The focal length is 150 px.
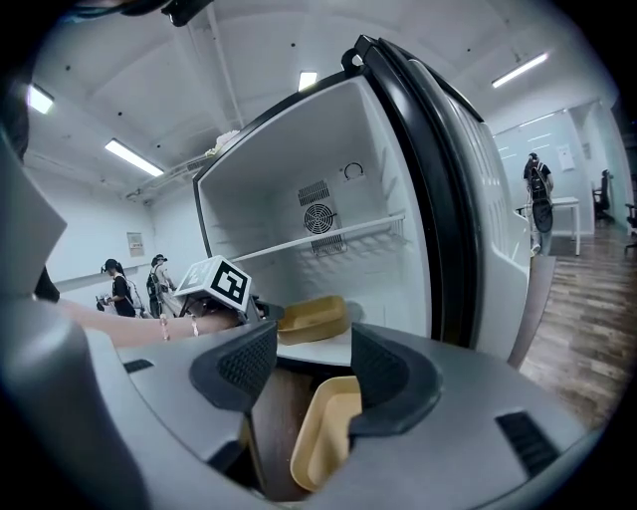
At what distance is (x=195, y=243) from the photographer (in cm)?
308.5

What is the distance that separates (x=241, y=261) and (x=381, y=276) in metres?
0.362

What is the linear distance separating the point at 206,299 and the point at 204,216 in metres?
0.201

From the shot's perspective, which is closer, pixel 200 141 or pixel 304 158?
pixel 304 158

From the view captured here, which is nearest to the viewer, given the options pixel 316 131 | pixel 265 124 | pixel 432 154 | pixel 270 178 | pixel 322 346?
pixel 432 154

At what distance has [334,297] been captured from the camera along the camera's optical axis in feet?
1.240

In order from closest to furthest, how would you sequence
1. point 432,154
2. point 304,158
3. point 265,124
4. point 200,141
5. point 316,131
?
point 432,154 < point 265,124 < point 316,131 < point 304,158 < point 200,141

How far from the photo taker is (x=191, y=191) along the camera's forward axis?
2957 millimetres

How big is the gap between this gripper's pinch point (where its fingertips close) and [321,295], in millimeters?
356

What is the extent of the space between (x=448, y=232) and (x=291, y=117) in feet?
0.851

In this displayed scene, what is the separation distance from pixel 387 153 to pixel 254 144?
0.730 ft

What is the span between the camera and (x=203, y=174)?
10.50 inches

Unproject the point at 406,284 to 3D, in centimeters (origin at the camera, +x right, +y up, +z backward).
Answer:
(18.6, -7.0, -27.9)

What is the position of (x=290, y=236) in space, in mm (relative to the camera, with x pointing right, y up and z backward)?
(-80, 43, -454)

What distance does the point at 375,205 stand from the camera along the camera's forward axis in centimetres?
34.7

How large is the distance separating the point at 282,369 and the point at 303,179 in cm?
48.9

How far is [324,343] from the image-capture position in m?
0.279

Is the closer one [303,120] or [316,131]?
[303,120]

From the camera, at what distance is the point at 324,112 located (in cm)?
18.7

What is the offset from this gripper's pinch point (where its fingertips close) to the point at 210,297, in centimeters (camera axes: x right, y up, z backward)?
(-14.0, -1.2, -7.2)

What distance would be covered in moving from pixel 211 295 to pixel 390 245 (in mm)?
376

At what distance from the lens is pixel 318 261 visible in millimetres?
439

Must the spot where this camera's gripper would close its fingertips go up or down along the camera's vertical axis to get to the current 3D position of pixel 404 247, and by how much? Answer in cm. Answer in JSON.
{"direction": "up", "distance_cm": 5.8}

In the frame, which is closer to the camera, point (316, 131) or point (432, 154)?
point (432, 154)

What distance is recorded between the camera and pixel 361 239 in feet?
1.249

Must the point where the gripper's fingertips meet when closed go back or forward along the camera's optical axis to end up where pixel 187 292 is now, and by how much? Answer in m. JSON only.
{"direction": "forward", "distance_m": 0.055}

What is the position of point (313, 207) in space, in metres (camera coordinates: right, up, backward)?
(-0.009, 0.118, -0.405)
